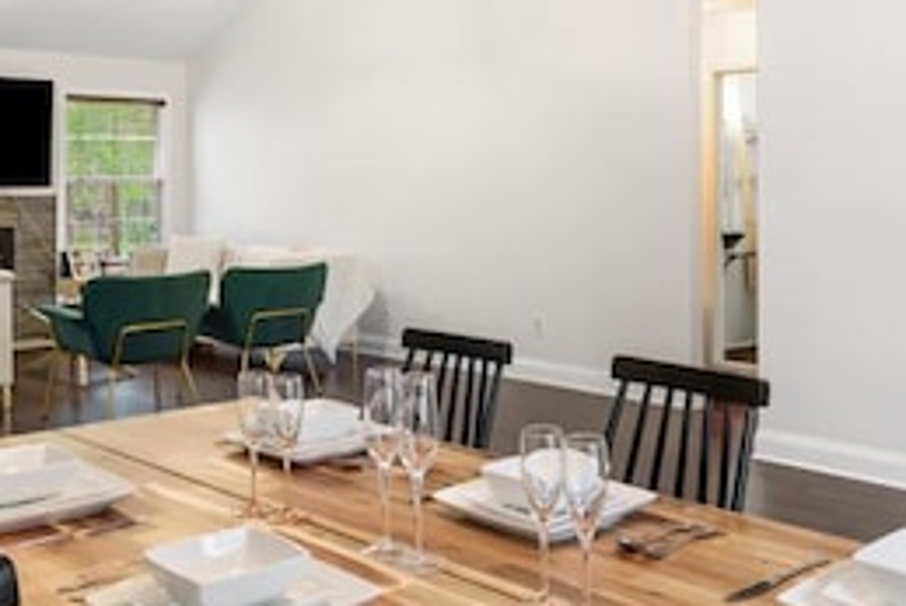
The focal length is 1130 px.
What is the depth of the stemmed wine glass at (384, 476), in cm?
181.1
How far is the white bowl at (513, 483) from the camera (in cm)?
197.5
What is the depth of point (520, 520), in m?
1.913
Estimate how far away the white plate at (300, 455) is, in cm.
230.8
